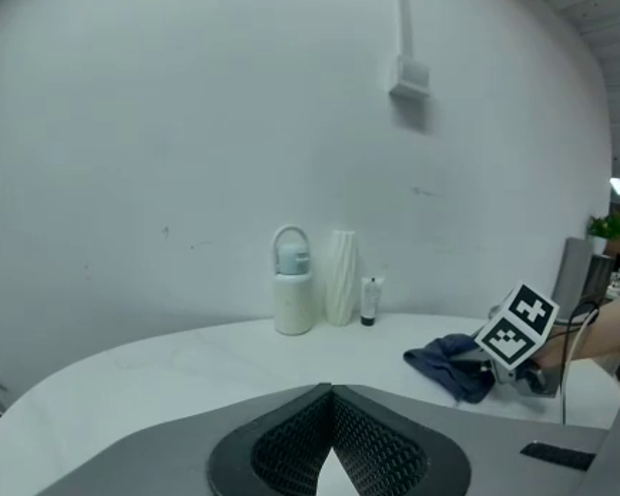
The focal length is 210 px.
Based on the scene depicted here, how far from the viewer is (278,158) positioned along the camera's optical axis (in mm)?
429

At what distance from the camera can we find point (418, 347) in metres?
0.378

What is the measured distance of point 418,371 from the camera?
0.309 metres

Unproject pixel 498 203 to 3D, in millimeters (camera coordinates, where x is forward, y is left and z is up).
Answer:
(524, -564, 157)

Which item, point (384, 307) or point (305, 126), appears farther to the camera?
point (384, 307)

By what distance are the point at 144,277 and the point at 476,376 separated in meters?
0.680

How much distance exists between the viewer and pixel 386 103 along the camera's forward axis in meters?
0.435

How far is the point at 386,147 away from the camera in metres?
0.454

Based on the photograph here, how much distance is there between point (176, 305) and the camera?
442 mm

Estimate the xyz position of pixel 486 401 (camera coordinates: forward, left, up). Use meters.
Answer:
(0.220, -0.276, -0.232)

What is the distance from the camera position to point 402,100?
437mm

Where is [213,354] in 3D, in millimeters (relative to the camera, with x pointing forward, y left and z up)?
(350, 182, -190)

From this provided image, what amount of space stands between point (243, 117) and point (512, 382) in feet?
2.104

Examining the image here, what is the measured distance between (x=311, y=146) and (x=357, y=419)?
460 mm

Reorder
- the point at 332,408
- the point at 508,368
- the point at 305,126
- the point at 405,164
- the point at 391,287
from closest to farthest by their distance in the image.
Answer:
1. the point at 332,408
2. the point at 508,368
3. the point at 305,126
4. the point at 405,164
5. the point at 391,287

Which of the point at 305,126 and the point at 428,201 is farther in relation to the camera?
the point at 428,201

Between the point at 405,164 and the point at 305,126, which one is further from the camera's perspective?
the point at 405,164

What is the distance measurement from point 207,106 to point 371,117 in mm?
340

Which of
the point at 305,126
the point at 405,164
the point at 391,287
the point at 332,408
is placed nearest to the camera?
the point at 332,408

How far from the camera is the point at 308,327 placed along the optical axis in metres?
0.435

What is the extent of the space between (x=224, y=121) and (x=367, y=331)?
531mm

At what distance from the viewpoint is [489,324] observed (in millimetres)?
202

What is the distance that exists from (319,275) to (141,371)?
397mm
